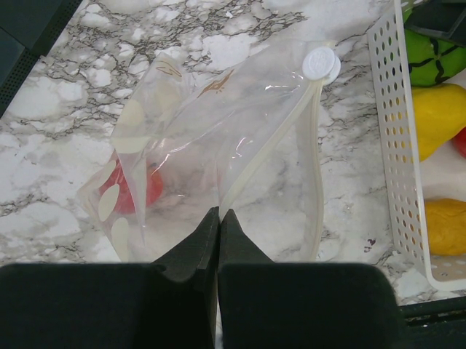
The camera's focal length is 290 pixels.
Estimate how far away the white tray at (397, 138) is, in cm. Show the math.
Actual span ≈ 28.2 cm
Edge pixels: (374, 25), (436, 289)
Span in the image = √((436 − 374)² + (289 − 25)²) = 271 px
Distance = focal length × actual span ÷ span in the image = 290 × 28.2 ÷ 271 = 30.2 cm
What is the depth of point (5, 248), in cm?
38.3
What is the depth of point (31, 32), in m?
0.324
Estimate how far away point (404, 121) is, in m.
0.271
